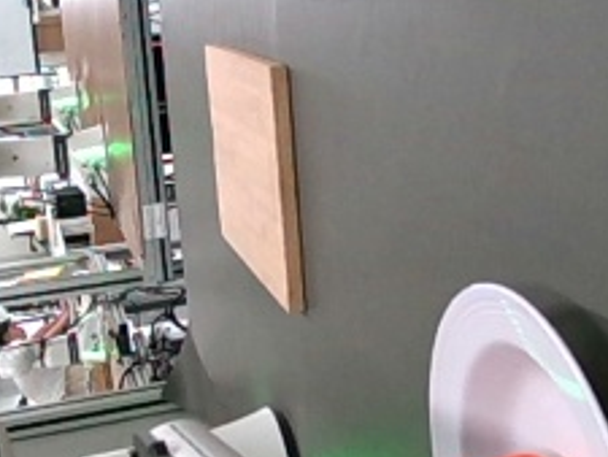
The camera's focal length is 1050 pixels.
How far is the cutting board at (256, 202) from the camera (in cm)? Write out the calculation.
Physical size ≈ 24.3 cm
Edges: (246, 55), (262, 284)
Apparent size = √((262 - 246)² + (284 - 55)²) = 230 px
Depth = focal length · physical size / apparent size = 1050 · 24.3 / 230 = 110.9 cm
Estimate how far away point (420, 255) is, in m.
0.691
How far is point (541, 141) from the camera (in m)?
0.516
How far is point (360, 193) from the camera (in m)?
0.795
